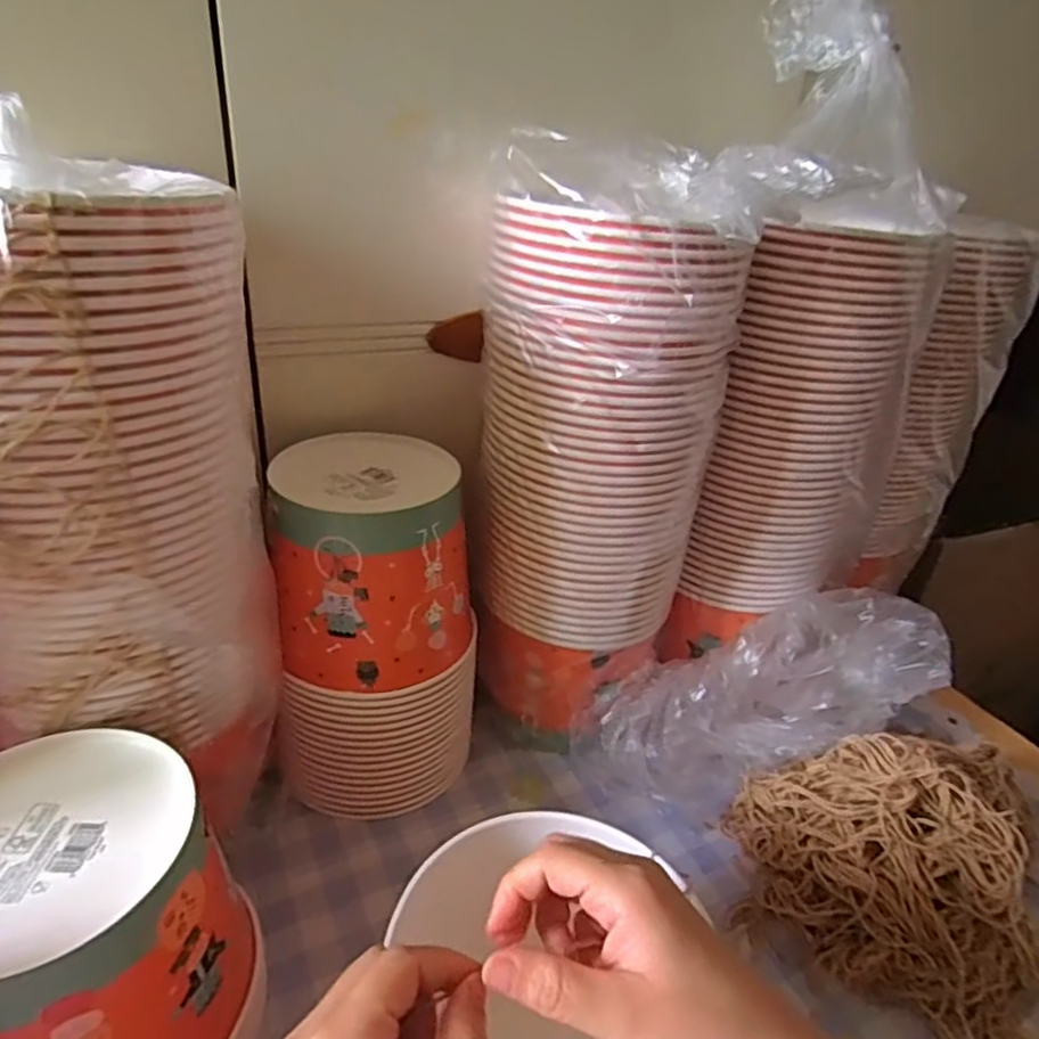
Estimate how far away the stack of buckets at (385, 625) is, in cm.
53.5
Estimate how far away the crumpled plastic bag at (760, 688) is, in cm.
55.5
